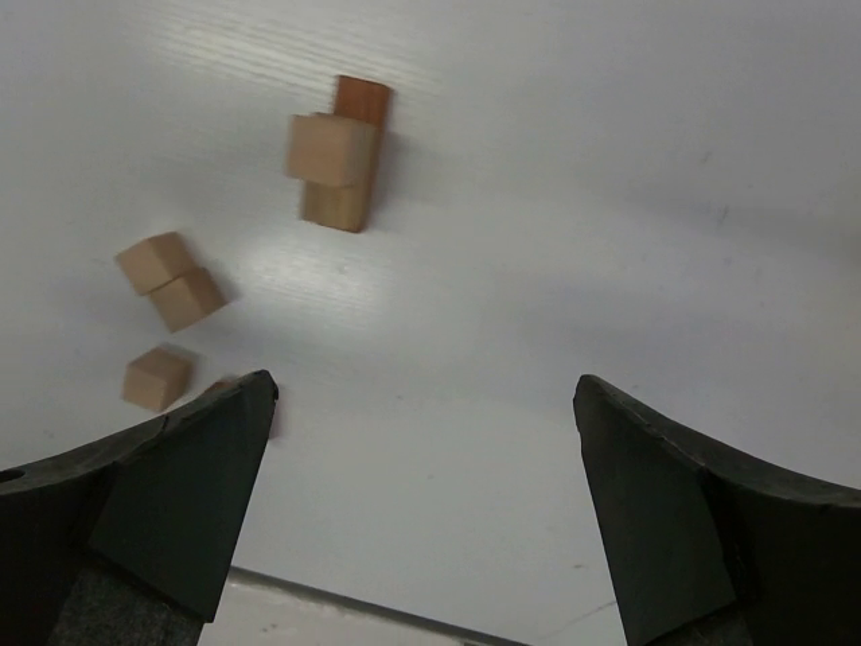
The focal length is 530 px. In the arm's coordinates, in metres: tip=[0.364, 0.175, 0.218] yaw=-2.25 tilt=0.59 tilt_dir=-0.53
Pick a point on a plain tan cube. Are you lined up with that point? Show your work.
Plain tan cube: pixel (159, 259)
Where the gripper would land: (469, 258)
Offset right in the picture ~ -0.196 m
Offset up in the picture ~ 0.004 m
Picture right, in the arm's axes = (cos(yaw), sin(yaw)) = (cos(-2.25), sin(-2.25)) = (-0.628, -0.778)
Picture up, in the arm's axes = (-sin(yaw), cos(yaw)) = (0.778, -0.628)
Move = offset right * picture right + offset up * picture up = -0.196 * (-0.628, -0.778) + 0.004 * (0.778, -0.628) = (0.126, 0.150) m
New position = tip + move = (0.364, 0.175) + (0.126, 0.150) = (0.490, 0.325) m
Distance to move = sqrt(0.126**2 + 0.150**2) = 0.196 m
Lined up (within 0.02 m)? 0.196 >= 0.02, so no
